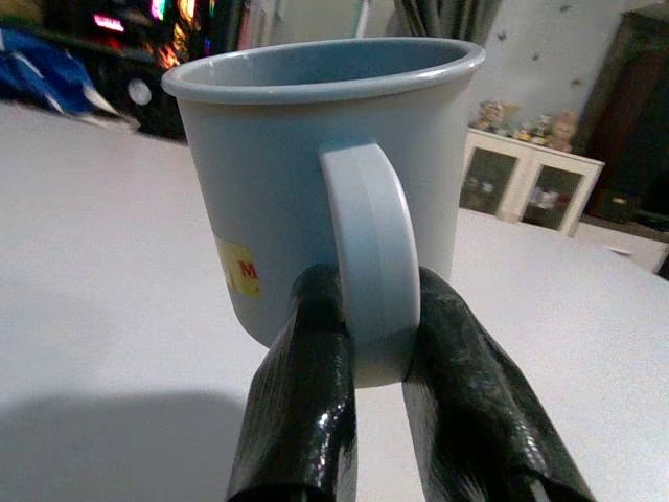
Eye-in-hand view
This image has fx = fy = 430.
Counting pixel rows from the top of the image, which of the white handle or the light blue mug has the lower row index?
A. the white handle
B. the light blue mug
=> B. the light blue mug
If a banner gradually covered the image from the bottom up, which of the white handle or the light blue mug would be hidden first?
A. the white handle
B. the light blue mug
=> A. the white handle
